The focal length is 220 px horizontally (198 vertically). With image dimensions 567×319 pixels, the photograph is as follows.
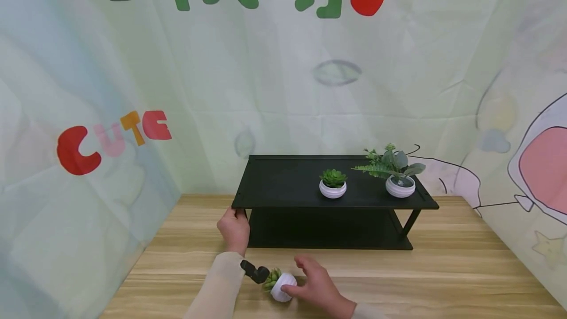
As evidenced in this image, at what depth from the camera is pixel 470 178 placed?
690mm

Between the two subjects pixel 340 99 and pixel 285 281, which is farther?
pixel 340 99

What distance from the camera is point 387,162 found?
50.0 centimetres

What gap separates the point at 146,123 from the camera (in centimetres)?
58.9

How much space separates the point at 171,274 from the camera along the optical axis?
539mm

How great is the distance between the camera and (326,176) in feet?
1.633

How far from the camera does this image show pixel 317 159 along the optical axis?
632mm

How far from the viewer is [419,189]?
1.725ft

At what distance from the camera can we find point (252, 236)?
2.183 ft

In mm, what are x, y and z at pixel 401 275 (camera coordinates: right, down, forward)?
(265, 311, 524)

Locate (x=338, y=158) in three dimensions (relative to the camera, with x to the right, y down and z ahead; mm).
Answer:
(136, -4, 638)

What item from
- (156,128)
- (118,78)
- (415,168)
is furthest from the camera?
(156,128)

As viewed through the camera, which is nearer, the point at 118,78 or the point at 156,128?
the point at 118,78

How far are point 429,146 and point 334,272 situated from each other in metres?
0.474

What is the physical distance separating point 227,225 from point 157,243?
0.297m

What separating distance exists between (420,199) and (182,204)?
0.713 meters

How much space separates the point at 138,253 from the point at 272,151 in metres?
0.466

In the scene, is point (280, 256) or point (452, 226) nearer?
point (280, 256)

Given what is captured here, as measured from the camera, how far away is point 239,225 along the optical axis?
1.544ft

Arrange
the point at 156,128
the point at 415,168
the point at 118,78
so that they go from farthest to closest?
the point at 156,128, the point at 118,78, the point at 415,168

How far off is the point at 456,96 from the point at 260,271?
66.0 cm

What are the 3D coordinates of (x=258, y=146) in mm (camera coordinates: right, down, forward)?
(-101, -44, 649)

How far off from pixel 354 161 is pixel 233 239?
0.392m
